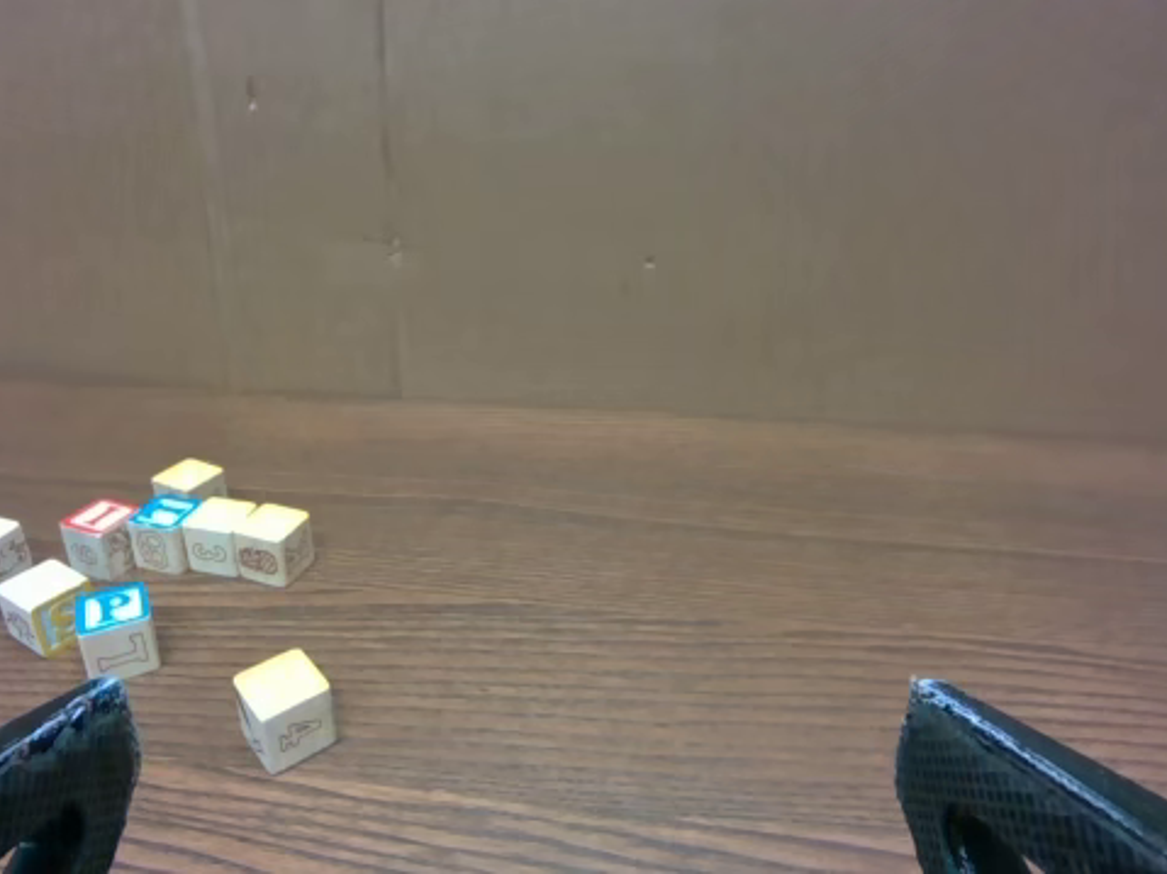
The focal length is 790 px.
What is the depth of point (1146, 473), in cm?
54.7
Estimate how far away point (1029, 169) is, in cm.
51.4
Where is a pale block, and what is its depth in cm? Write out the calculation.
Position in the image: (115, 626)
Opposite edges: (107, 591), (125, 677)
Apparent span = √((125 − 107)² + (677 − 591)²) = 88 px
Physical span ≈ 4.0 cm
Depth = focal length × physical span ÷ apparent span = 790 × 4.0 ÷ 88 = 35.9 cm
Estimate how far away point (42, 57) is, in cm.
57.1
